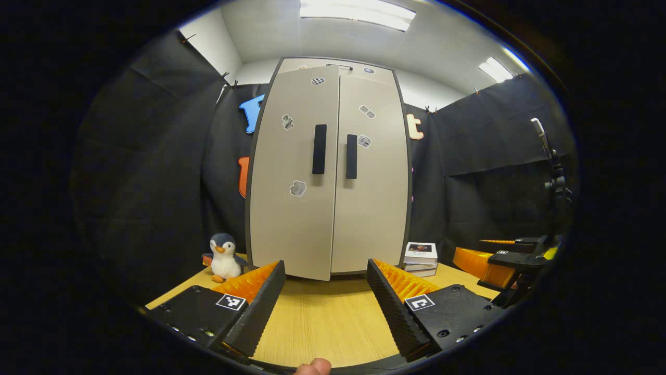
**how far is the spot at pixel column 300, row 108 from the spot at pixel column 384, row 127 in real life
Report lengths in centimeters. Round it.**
26 cm.

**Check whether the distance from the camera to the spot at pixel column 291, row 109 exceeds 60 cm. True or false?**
False.

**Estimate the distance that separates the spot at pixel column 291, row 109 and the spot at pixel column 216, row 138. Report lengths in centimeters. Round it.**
70 cm.

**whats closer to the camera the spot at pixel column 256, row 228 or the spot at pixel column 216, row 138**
The spot at pixel column 256, row 228.

